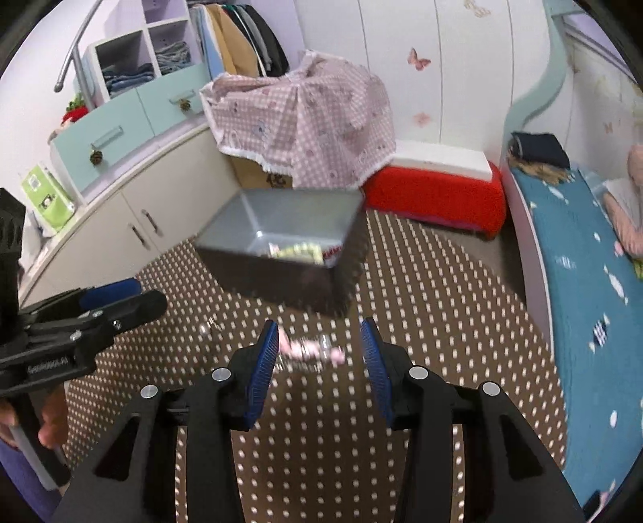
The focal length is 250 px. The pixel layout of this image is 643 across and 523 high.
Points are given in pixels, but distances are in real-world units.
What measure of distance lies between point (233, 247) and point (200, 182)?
80.1 cm

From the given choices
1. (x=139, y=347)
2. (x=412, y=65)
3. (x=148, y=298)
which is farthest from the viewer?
(x=412, y=65)

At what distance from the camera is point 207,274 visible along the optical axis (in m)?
0.28

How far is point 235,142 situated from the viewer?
0.85m

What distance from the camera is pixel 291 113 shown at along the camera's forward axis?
2.202 ft

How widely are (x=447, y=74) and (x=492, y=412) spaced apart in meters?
1.46

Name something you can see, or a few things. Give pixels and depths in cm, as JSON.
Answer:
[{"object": "red stool", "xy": [435, 196], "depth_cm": 109.3}]

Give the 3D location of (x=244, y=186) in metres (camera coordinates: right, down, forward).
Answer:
(-0.335, -0.380, 1.085)

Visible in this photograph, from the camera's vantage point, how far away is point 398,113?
1.16 meters

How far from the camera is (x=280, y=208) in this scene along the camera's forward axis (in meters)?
0.26

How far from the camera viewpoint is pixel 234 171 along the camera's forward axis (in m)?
1.04

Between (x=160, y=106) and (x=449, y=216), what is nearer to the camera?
(x=160, y=106)

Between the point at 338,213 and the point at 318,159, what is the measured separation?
59.2cm

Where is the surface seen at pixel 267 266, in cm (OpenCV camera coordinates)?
(-3.8, -0.2, 18.7)

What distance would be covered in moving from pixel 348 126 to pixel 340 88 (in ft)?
0.53

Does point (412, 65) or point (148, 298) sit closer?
point (148, 298)

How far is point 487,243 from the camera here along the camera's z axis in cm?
111.2

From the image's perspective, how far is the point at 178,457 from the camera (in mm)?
138
